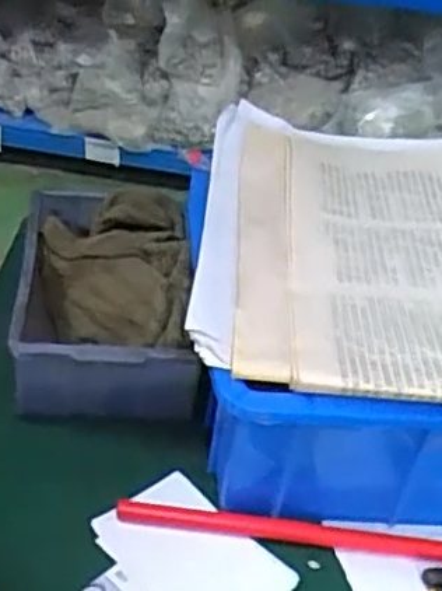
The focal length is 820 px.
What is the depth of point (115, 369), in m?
0.429
